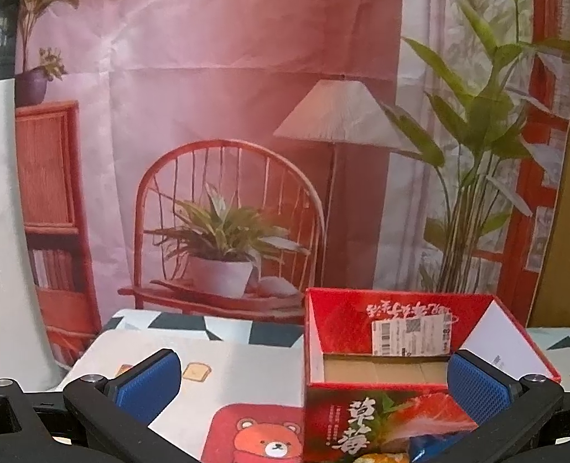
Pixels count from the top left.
In terms of distance to the camera, which is greater: the open red strawberry-print cardboard box at <376, 419> or point <166, 454>? Use a full sentence.
Answer: Between the open red strawberry-print cardboard box at <376, 419> and point <166, 454>, the more distant from the lens is the open red strawberry-print cardboard box at <376, 419>.
In terms of distance to the camera, which is greater: point <562, 186> or point <338, 409>? Use a full sentence.
Answer: Between point <562, 186> and point <338, 409>, the more distant from the lens is point <562, 186>.
In terms of distance to the camera, which is greater: point <184, 7> or point <8, 213>? Use a full sentence.
Answer: Between point <184, 7> and point <8, 213>, the more distant from the lens is point <8, 213>.
In terms of distance to the camera, which is greater: point <171, 135> or point <109, 409>? Use a full sentence.
Answer: Between point <171, 135> and point <109, 409>, the more distant from the lens is point <171, 135>.
In three-dimensional space, how far apart are point <338, 409> and the open red strawberry-print cardboard box at <376, 419>, in cm? Use a full sentence.
Answer: Measured point to point, point <338, 409> and the open red strawberry-print cardboard box at <376, 419> are 4.4 centimeters apart.
